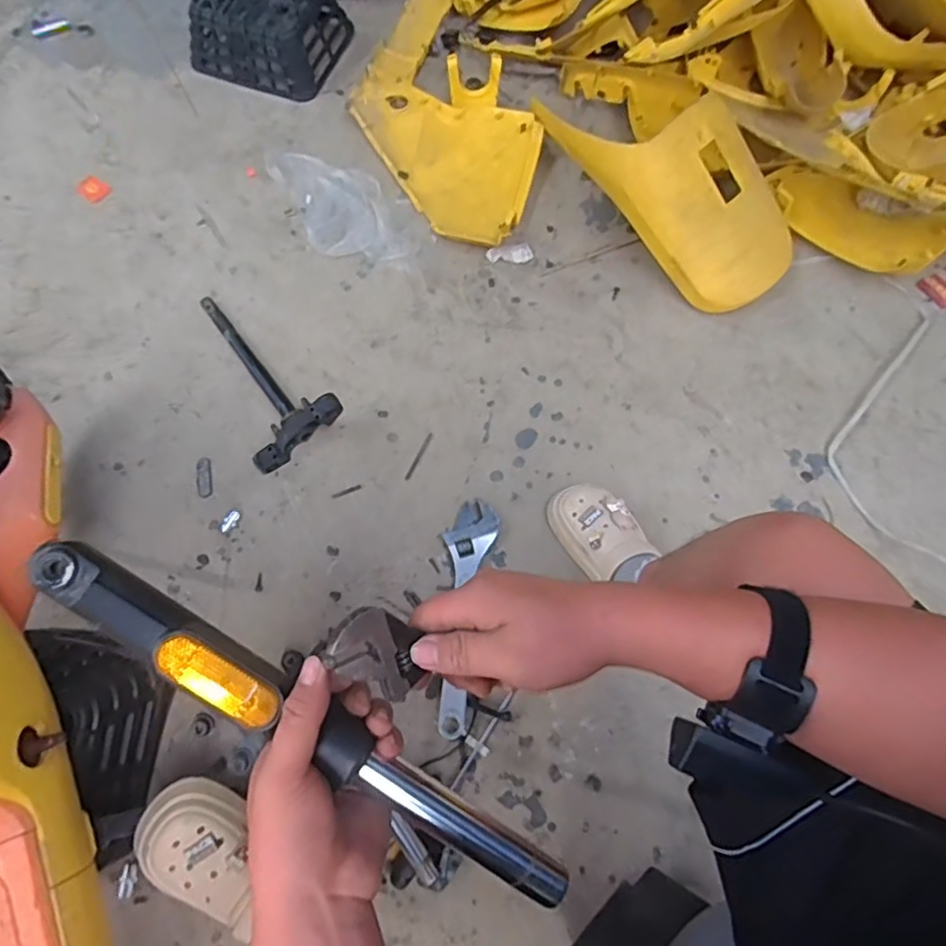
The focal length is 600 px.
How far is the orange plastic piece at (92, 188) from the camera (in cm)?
124.9
